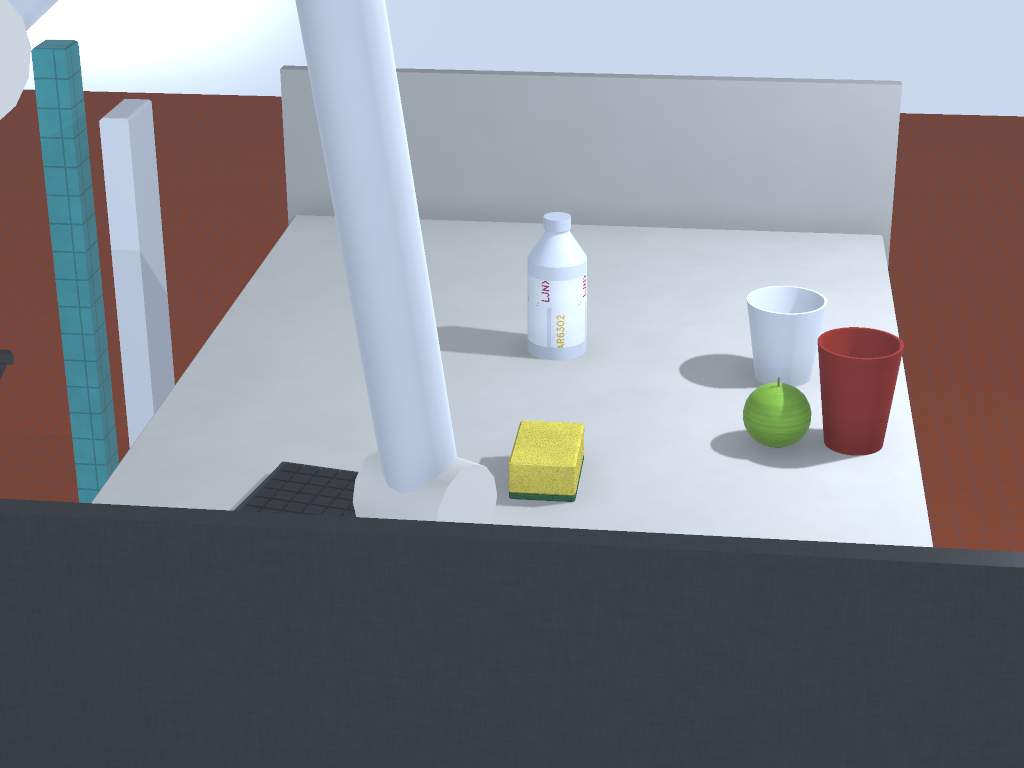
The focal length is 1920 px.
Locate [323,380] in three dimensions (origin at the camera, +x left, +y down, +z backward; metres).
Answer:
(0.204, -0.004, -2.085)

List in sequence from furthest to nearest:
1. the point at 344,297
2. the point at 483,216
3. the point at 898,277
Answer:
the point at 898,277
the point at 483,216
the point at 344,297

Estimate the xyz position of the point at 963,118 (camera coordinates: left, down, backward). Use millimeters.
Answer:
(-1477, -869, -6293)

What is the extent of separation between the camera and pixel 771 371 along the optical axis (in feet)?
6.744

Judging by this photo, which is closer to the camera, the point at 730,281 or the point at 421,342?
the point at 421,342

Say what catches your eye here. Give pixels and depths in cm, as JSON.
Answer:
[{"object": "sponge", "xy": [546, 461], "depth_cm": 180.6}, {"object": "cup", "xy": [857, 387], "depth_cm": 186.6}]

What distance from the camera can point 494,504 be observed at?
5.022 ft

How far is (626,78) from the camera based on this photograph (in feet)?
8.119

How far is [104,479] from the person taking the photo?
3.472 metres

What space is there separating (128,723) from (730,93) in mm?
1435

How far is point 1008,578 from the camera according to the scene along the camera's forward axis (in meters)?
1.155

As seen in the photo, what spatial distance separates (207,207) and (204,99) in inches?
46.98

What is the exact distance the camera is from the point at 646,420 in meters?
1.984

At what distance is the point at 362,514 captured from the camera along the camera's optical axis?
1.521 meters

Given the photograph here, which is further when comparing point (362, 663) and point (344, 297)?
point (344, 297)

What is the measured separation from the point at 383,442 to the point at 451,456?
0.055 metres

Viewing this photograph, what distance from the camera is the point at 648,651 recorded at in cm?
120.5

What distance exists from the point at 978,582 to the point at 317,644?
1.363ft
